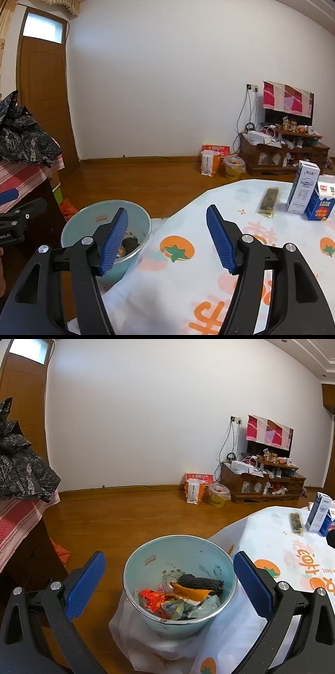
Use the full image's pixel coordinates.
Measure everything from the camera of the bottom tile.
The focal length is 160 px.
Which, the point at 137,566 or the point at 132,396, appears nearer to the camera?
the point at 137,566

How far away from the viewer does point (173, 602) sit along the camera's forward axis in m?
0.312

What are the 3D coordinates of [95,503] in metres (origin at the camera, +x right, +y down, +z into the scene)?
(-0.872, -0.038, 1.782)

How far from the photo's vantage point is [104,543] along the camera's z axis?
1.217 m

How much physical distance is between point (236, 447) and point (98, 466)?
1.901m

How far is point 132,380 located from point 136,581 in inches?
79.42

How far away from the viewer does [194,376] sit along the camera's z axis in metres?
1.467

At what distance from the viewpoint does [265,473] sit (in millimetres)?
1711

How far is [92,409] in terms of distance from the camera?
150.5cm

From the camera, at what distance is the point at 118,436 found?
5.711 ft

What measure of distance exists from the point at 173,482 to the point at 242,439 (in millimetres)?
1198

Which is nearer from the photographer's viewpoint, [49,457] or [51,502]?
[51,502]

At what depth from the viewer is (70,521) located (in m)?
1.432

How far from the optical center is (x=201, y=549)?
373mm

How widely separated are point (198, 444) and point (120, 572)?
1.721 metres

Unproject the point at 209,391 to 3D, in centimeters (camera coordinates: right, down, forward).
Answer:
(51.9, -146.2, 157.9)

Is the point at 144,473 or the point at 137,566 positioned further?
the point at 144,473
